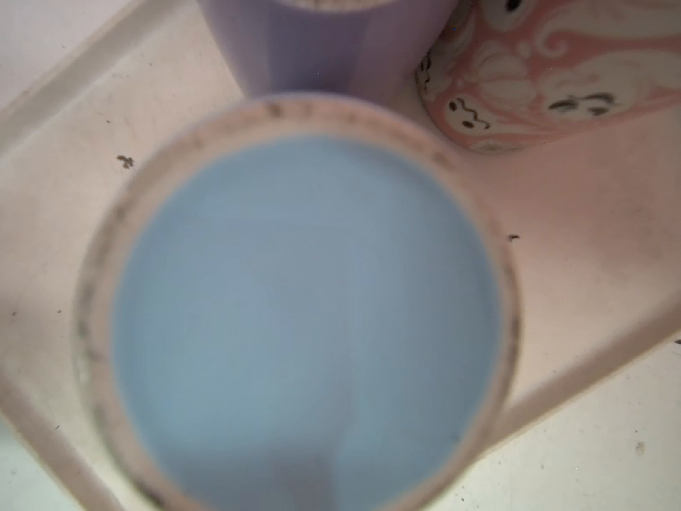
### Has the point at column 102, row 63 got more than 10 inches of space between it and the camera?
Nope

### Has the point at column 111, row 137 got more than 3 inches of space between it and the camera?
Yep

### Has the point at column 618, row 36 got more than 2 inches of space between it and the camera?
Yep

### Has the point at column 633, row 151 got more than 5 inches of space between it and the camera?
Yep

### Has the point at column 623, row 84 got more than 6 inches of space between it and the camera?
Nope

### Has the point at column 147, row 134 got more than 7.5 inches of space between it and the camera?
Nope

